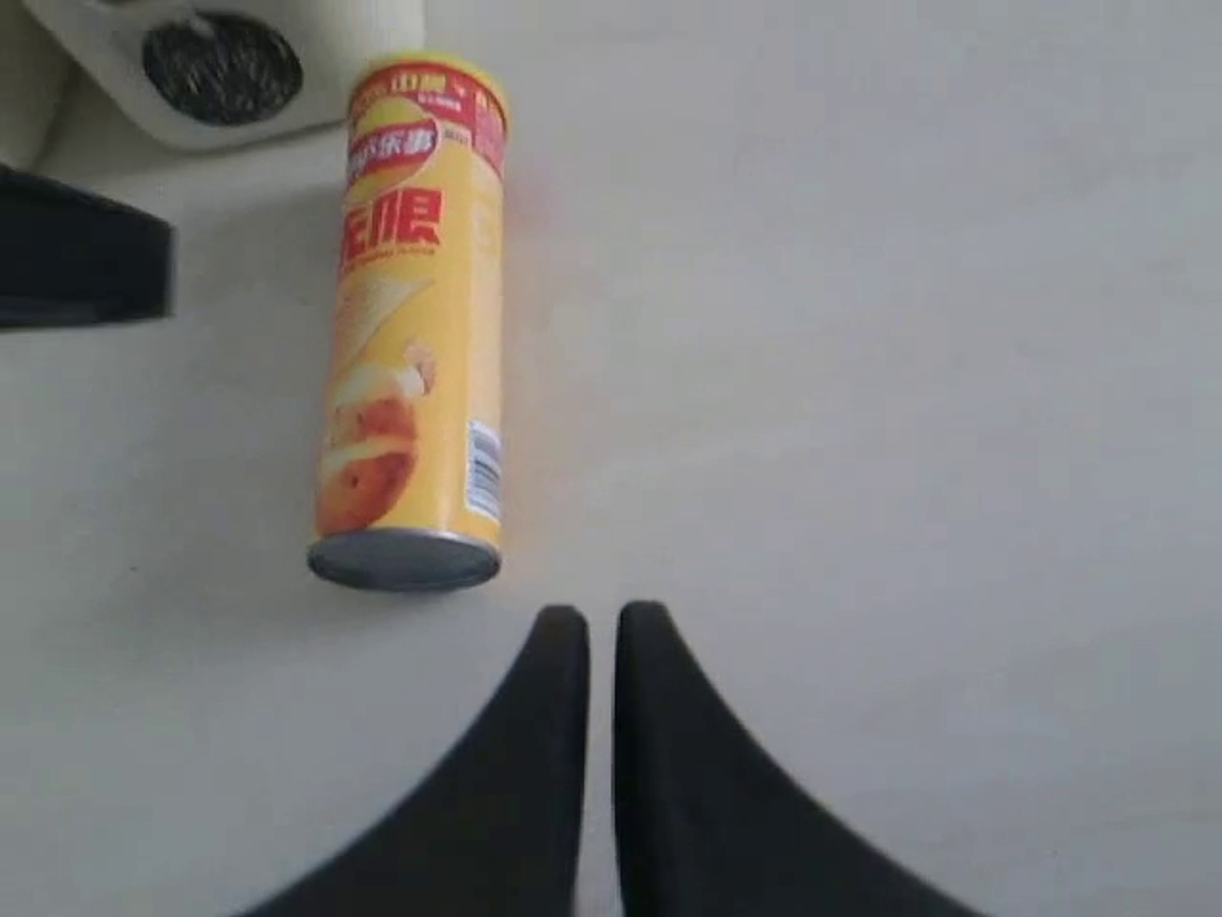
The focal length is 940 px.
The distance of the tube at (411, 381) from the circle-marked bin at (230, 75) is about 202 millimetres.
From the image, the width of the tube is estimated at 61 millimetres.
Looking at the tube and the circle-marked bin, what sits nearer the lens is the tube.
